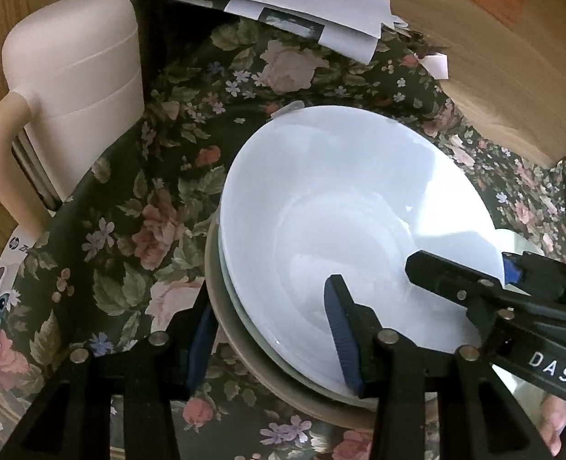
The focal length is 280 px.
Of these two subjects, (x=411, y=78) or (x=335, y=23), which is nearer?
(x=335, y=23)

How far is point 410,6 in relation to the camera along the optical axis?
0.842 ft

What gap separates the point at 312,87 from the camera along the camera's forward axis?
24.3cm

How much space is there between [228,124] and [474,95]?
402 millimetres

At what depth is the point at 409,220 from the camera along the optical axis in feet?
0.546

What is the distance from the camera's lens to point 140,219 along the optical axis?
0.544ft

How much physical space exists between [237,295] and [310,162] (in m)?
0.091

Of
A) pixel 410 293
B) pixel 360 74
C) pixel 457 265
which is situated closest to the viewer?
pixel 457 265

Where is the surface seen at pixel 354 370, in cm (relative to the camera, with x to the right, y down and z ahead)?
(2.1, 4.1, 7.2)

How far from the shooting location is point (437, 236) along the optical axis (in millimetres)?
154

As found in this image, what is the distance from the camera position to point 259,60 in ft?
0.706

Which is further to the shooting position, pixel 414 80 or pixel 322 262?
pixel 414 80

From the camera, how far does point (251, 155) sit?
11.8 cm

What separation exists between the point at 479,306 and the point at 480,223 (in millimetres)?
60

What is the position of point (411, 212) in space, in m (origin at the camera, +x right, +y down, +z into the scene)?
(0.082, -0.010, 0.165)

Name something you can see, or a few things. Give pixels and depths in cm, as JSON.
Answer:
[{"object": "white bowl", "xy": [346, 210], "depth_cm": 16.5}, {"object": "papers", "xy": [274, 0], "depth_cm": 14.3}, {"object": "pale green plate", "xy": [247, 321], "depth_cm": 8.8}]

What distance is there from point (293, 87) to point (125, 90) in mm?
166

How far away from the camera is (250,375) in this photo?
0.140 m
